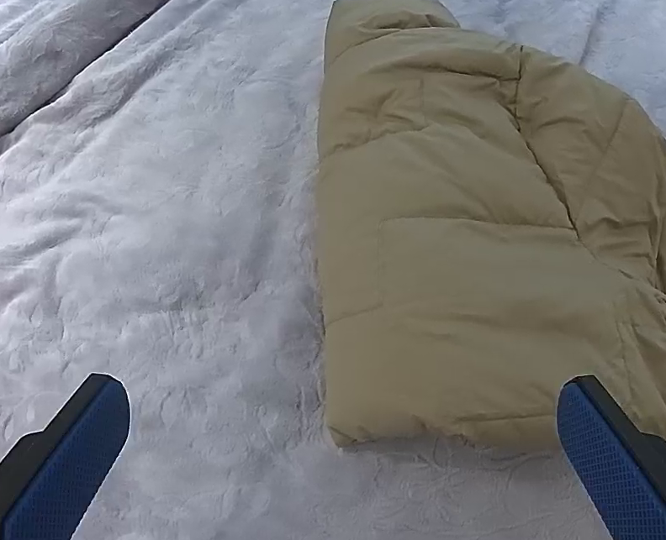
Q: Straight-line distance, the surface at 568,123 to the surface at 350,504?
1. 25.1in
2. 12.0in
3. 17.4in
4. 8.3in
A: 2. 12.0in
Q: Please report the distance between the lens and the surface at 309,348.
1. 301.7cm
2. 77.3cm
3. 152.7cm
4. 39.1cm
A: 4. 39.1cm
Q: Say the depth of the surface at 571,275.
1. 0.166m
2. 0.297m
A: 2. 0.297m
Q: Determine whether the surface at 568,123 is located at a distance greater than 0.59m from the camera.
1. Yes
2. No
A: 2. No
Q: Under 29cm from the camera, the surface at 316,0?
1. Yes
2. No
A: 2. No
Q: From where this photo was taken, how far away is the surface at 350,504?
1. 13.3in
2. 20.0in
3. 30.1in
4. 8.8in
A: 1. 13.3in
